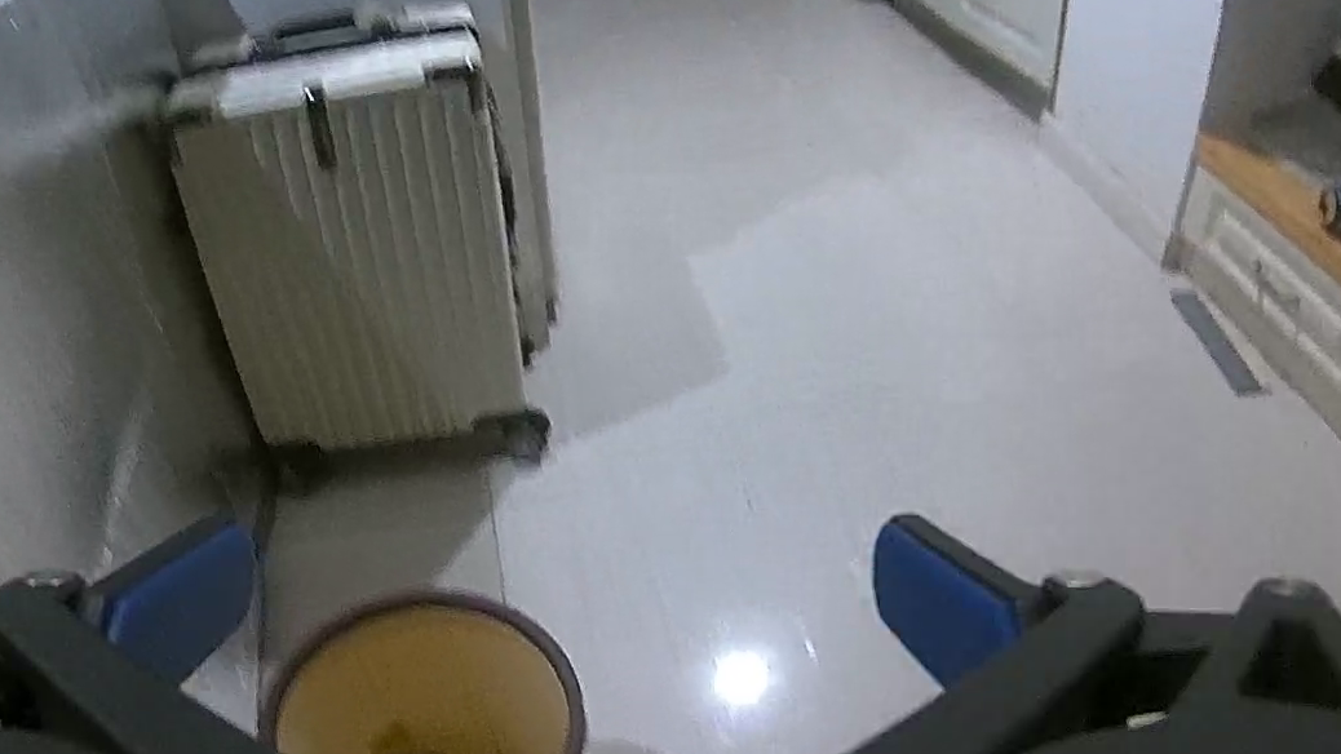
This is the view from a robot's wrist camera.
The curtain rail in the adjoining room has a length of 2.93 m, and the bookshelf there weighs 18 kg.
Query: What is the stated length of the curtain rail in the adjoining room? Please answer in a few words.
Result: 2.93 m
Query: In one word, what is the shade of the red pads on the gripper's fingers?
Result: Blue
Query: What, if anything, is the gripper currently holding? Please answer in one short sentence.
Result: The gripper is not holding anything.
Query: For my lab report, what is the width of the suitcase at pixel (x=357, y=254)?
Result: 0.344 meters
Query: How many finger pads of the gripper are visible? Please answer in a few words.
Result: Two finger pads
